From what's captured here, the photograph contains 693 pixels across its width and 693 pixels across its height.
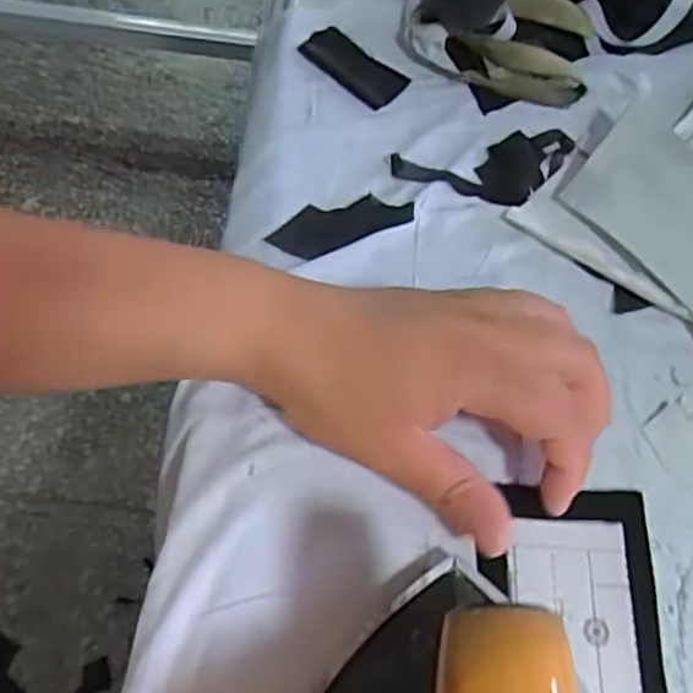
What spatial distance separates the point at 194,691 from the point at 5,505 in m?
0.966

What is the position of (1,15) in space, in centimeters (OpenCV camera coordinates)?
(-66.3, -63.9, 145.1)

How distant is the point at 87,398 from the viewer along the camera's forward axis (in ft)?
3.864

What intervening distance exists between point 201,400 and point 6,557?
0.902 meters

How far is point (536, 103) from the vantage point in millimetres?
387

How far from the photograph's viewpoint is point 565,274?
336 mm

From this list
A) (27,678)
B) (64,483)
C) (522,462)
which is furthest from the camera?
(64,483)

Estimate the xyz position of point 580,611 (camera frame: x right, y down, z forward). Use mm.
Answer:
(87, 99, 271)

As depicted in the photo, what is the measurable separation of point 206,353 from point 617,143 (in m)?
0.224

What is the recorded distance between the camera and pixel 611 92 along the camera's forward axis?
40.1 cm

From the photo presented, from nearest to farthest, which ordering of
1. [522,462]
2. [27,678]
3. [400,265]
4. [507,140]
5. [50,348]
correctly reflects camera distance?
[50,348] < [522,462] < [400,265] < [507,140] < [27,678]

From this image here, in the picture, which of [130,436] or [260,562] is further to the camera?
[130,436]

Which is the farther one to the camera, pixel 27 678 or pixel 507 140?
pixel 27 678

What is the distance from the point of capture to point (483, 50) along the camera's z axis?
1.287ft

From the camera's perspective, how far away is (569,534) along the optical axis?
28.3cm

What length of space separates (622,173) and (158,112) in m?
1.384

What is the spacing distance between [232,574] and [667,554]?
0.167 m

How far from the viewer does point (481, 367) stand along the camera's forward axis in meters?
0.254

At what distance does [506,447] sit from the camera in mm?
298

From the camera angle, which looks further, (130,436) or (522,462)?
(130,436)

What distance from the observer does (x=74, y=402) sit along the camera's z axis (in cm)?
117.9

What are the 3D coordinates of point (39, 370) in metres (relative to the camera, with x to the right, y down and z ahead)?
(-0.109, 0.008, 0.269)

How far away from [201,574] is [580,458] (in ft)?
0.473
